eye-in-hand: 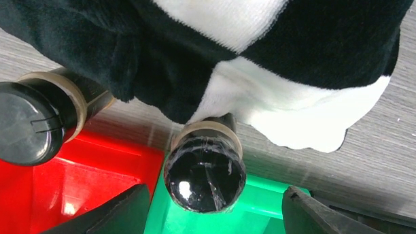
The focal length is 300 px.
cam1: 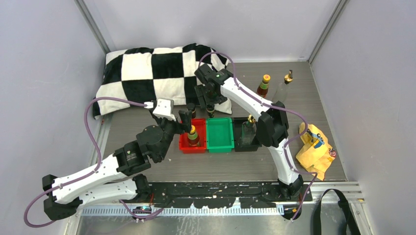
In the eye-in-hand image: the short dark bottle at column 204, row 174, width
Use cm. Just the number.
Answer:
4.0
